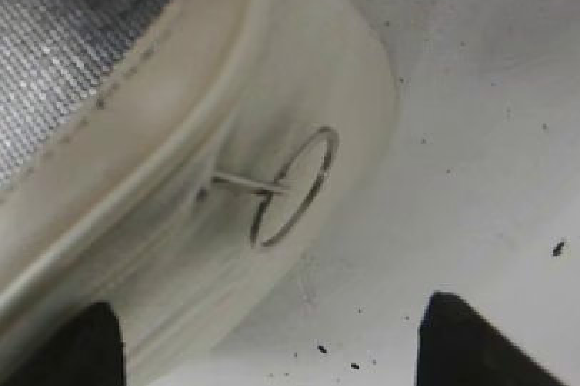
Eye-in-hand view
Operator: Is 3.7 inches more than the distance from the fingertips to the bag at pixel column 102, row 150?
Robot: Yes
